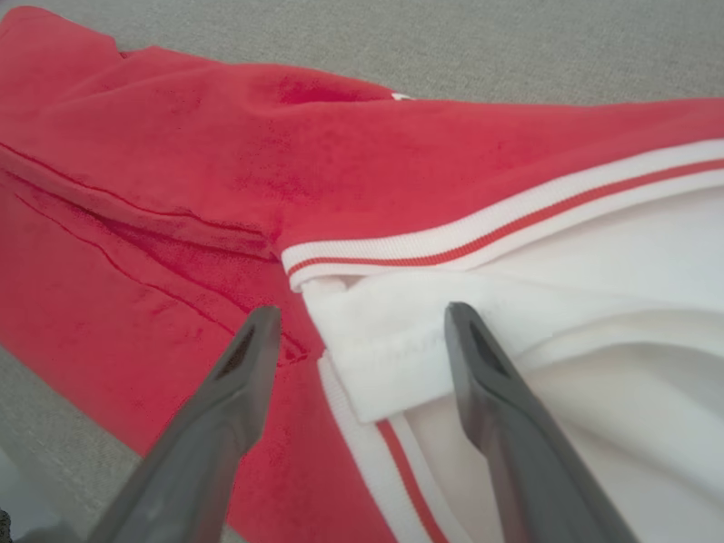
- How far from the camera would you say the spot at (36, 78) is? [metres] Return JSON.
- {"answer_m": 0.215}
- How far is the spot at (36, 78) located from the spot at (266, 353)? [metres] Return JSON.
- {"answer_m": 0.215}
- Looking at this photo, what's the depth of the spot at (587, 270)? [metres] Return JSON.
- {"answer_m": 0.109}
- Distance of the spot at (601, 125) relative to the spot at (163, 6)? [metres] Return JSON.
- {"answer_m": 0.258}
